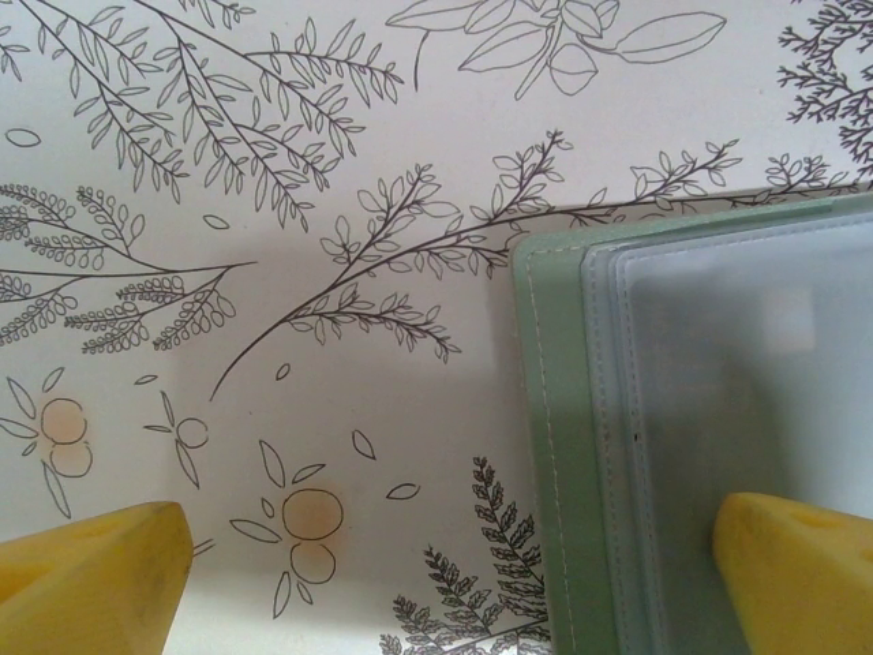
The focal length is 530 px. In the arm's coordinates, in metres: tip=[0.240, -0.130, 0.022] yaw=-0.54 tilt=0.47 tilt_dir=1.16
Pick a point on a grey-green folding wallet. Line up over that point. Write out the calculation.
Grey-green folding wallet: pixel (699, 348)
Where the gripper would land: (454, 501)
Error right in the image ≈ 0.046 m
Error up in the image ≈ 0.030 m
Image right, in the arm's axes = (cos(yaw), sin(yaw)) = (cos(-0.54), sin(-0.54)) = (0.858, -0.514)
Image up, in the arm's axes = (-sin(yaw), cos(yaw)) = (0.514, 0.858)
Move = error right · image right + error up · image up = 0.046 · (0.858, -0.514) + 0.030 · (0.514, 0.858) = (0.055, 0.002) m
Goal = tip + move = (0.240, -0.130) + (0.055, 0.002) = (0.295, -0.128) m
Length of the move = √(0.055² + 0.002²) = 0.055 m
Already lined up (within 0.02 m)? 0.055 ≥ 0.02, so no
